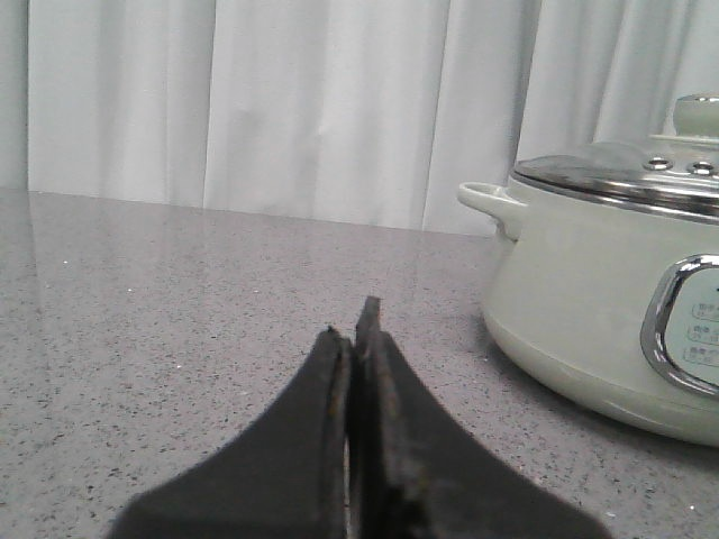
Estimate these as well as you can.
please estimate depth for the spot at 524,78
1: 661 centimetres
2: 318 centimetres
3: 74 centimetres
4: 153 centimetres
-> 3
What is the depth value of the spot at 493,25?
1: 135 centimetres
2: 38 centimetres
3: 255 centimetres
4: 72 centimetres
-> 4
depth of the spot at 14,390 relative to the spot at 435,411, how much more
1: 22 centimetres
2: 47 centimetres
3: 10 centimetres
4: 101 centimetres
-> 1
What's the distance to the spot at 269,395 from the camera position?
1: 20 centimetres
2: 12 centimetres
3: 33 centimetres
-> 3
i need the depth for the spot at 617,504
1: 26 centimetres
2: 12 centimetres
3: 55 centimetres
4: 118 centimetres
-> 1
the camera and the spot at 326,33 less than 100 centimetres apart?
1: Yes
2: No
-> 1
